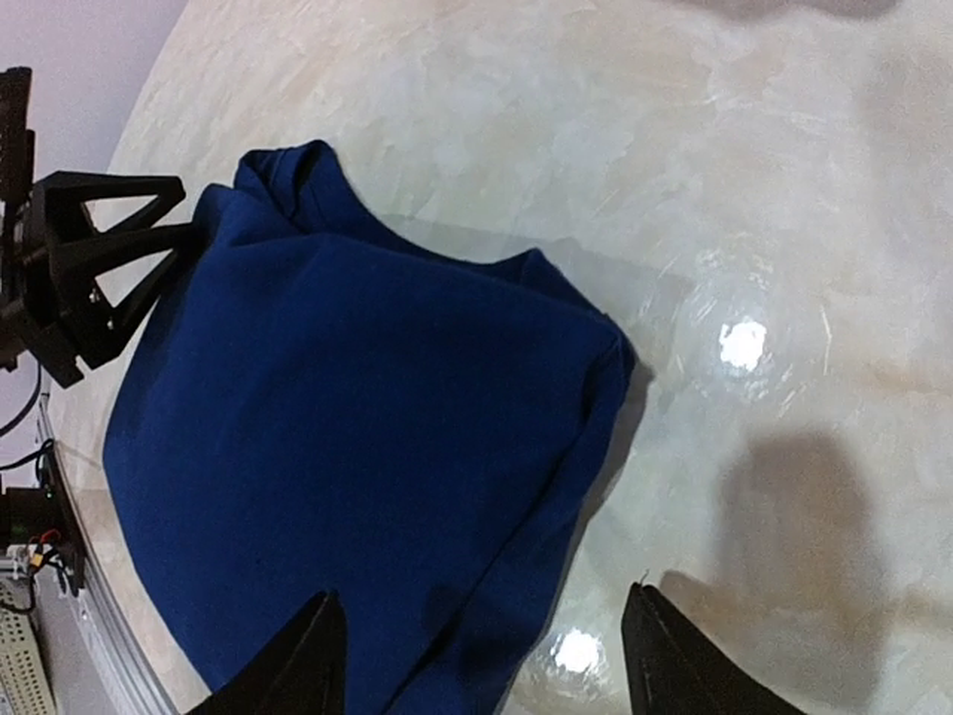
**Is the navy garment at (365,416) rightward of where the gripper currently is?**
No

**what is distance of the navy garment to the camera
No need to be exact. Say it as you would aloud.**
Six inches

